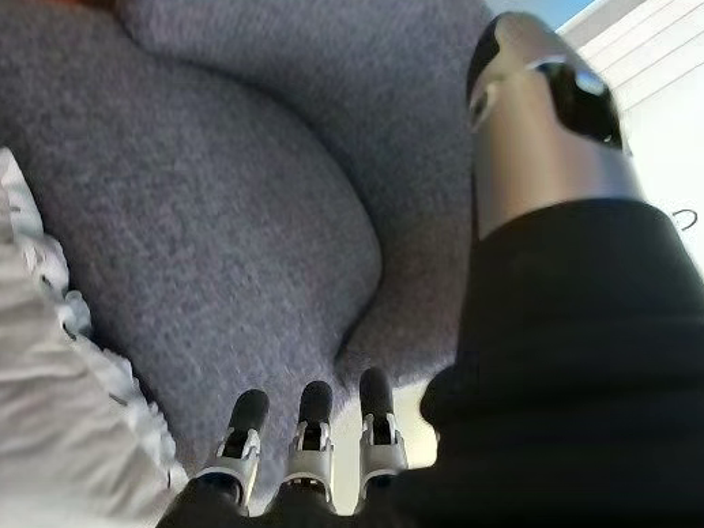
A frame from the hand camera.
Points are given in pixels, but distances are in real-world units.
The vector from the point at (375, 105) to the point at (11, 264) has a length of 664 millimetres.
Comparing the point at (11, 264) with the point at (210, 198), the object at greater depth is the point at (210, 198).
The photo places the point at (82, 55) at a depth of 484 millimetres.
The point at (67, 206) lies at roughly 411 millimetres from the camera.
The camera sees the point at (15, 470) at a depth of 325 millimetres.
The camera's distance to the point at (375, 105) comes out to 842 millimetres.
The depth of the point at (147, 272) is 421 millimetres.
